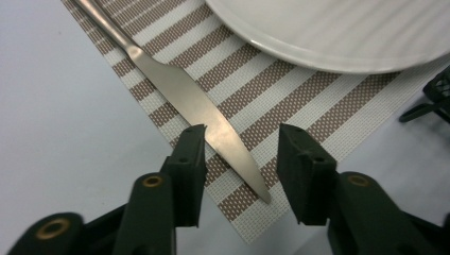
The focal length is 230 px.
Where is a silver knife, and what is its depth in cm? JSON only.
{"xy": [177, 86], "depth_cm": 14.3}
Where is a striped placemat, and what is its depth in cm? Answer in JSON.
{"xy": [266, 92], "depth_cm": 14.3}
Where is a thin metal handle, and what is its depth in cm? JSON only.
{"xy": [115, 29], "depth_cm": 15.7}
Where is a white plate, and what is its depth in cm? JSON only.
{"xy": [353, 36], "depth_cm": 14.4}
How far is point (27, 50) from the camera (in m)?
0.163
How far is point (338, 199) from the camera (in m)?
0.067
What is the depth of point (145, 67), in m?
0.147
